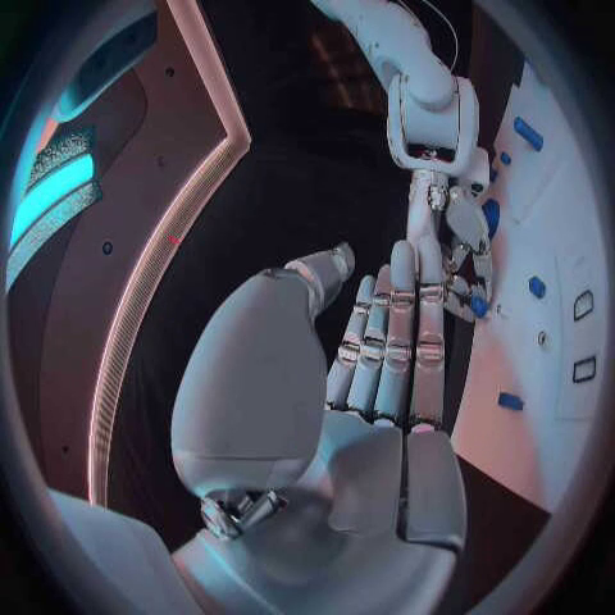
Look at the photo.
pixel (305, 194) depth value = 93.4 centimeters.
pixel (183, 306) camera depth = 78.9 centimeters.
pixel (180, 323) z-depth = 76.3 centimeters.
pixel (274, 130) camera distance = 117.9 centimeters.
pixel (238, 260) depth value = 84.5 centimeters.
